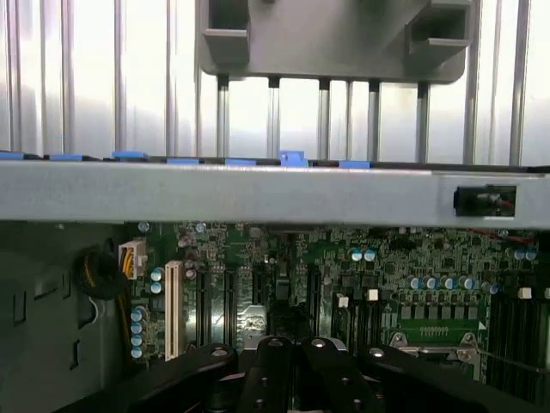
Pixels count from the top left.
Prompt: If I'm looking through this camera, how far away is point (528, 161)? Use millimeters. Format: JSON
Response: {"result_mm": 276}

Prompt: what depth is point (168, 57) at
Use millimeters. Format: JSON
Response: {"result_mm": 262}

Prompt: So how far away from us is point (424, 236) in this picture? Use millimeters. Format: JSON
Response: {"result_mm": 257}

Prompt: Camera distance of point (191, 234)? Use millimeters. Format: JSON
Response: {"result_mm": 251}

